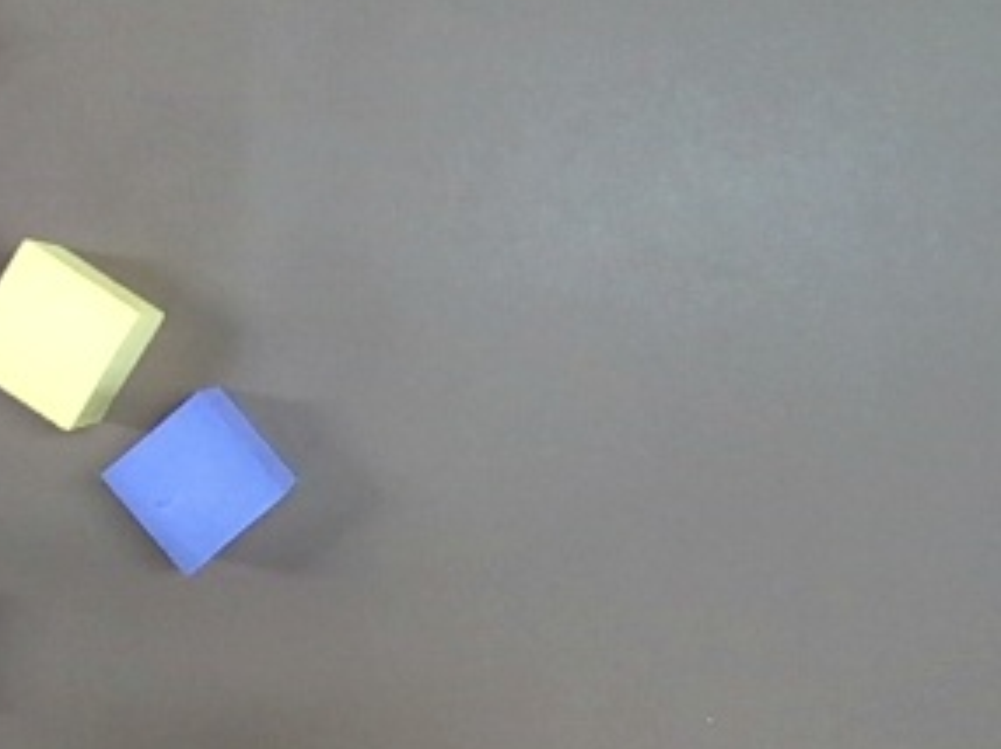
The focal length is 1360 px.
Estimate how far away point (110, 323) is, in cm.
59.6
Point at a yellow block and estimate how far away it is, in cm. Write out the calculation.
Pixel: (61, 330)
Edge pixels: (19, 397), (96, 275)
Apparent size = √((96 − 19)² + (397 − 275)²) = 144 px
True size ≈ 6.4 cm
Distance from the camera = focal length × true size ÷ apparent size = 1360 × 6.4 ÷ 144 = 60.4 cm
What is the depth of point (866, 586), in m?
0.664
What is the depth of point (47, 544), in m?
0.673
